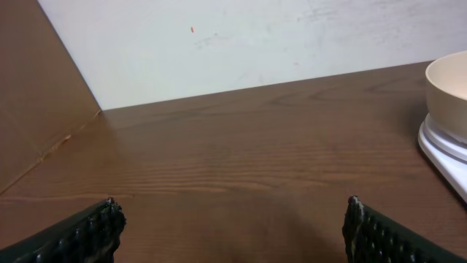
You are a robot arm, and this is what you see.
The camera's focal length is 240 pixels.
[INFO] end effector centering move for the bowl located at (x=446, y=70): Right 276 mm and up 9 mm
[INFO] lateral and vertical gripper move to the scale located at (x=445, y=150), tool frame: Right 240 mm and down 64 mm
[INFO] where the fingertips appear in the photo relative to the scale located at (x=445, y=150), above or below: Below
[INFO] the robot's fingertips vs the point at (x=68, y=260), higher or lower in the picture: Higher
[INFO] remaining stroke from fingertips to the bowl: 240 mm
